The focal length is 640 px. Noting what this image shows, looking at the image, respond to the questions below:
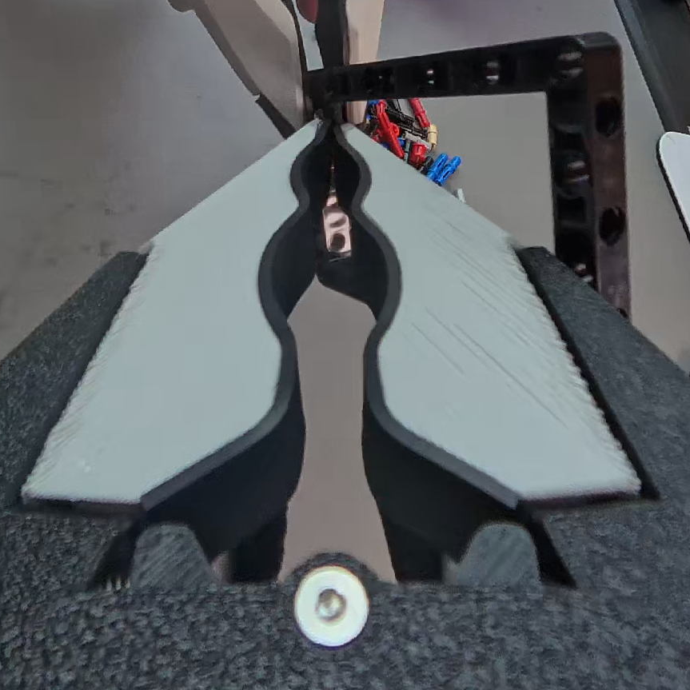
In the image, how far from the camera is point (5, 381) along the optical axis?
7.8 cm

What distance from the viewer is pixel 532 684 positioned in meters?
0.055

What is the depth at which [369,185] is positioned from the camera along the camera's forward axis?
0.364 feet

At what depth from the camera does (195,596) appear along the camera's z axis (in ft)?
0.192

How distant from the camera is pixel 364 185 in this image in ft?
0.365

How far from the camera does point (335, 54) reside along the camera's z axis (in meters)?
0.144

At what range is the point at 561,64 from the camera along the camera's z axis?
85 millimetres

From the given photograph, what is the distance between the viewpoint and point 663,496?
70 mm

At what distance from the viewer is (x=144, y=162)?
23.9 cm
